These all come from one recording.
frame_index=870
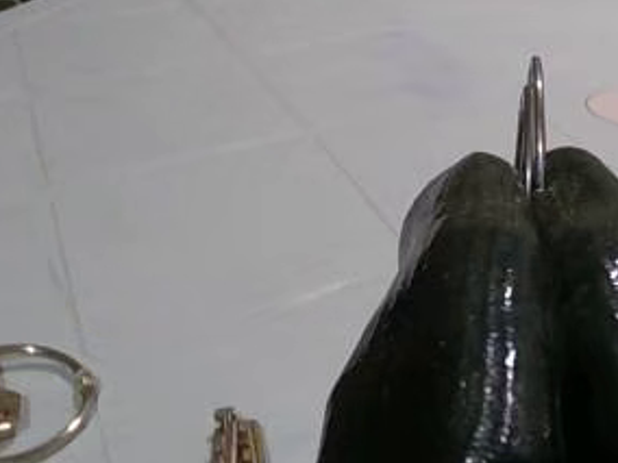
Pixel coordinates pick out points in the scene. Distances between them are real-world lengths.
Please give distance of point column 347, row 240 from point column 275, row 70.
18.2 cm
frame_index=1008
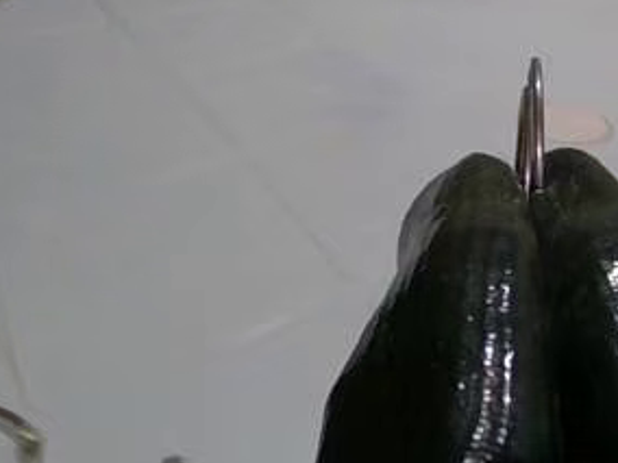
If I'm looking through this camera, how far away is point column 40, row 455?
25.7 cm
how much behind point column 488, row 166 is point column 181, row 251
25.6 cm
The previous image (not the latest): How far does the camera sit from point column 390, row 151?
38.9 cm
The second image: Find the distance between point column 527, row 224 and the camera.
7.6 cm
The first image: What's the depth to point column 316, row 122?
41.7 cm
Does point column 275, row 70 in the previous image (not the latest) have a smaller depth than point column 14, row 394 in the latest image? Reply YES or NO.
NO
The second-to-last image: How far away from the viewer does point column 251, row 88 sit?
45.7 cm
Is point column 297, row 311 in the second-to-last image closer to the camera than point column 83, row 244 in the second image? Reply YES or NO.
YES
